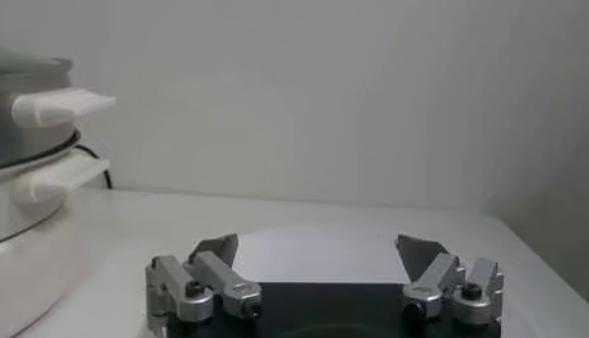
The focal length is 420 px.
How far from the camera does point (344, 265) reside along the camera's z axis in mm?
469

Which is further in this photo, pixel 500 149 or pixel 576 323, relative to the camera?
pixel 500 149

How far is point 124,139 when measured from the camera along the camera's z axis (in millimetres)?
671

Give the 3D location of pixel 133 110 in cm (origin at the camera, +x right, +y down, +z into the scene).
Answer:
(-25.5, -9.3, 65.7)

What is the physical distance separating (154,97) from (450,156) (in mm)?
464

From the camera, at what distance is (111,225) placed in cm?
55.8

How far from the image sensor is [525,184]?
632 mm

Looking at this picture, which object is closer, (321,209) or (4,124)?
(4,124)

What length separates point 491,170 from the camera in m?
0.629

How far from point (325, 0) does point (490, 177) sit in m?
0.362

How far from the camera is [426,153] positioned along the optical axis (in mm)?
629

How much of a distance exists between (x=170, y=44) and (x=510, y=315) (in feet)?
1.853

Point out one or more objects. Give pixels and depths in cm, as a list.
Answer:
- plate (307, 254): 48.0 cm

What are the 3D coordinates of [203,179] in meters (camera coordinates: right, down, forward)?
(-0.146, 0.015, 0.674)

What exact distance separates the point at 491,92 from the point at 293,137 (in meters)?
0.297

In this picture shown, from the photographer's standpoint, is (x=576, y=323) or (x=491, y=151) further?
(x=491, y=151)

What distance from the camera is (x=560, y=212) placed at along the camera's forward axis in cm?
64.0

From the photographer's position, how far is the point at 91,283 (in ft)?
1.393
